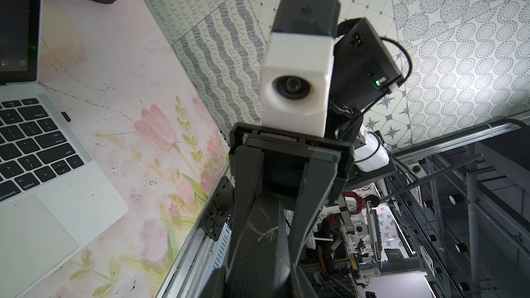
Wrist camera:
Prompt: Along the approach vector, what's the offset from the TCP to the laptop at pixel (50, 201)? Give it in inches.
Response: About 5.8 inches along the axis.

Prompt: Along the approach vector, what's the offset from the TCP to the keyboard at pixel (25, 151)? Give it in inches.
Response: About 6.7 inches along the axis.

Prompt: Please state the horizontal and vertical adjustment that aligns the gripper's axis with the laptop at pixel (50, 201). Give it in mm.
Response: You'd move 266 millimetres to the left and 66 millimetres down.

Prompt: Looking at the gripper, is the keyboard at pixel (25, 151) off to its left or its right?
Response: My answer: left.

